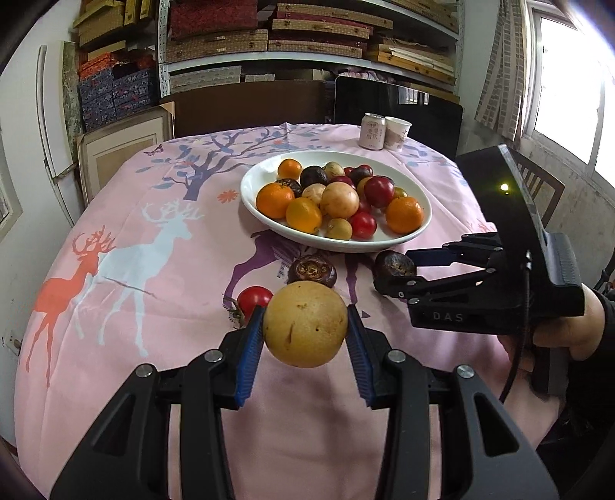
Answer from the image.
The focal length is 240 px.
How far off is the spot at pixel (279, 423) from whoever took this picture in mm? No need to be exact.
Answer:
124 millimeters
I'd like the distance from the camera to the yellow round fruit located at (305, 323). [mm] No need to be exact.
Answer:
98 millimeters
Which is nearest the camera out of the spot at pixel (466, 121) and the spot at pixel (295, 189)?
Answer:
the spot at pixel (295, 189)
How much farther from the camera is the spot at pixel (389, 222) than the spot at pixel (300, 353) in mm? No need to be exact.
Answer:
167 millimeters
What's the range from the camera to the spot at pixel (372, 285) in mm? No need to be exact.
Answer:
221 millimeters
What's the camera's distance to the spot at pixel (357, 108) in mm? No need to be exact.
Answer:
1092 millimeters
Please estimate how far the yellow round fruit located at (305, 323) lies from the spot at pixel (466, 121). [mm] No need to be exact.
Answer:
1899 millimeters
Using depth, how far is the spot at pixel (279, 423) from the spot at pixel (357, 108) in mm? No need to be exact.
Answer:
1356 millimeters
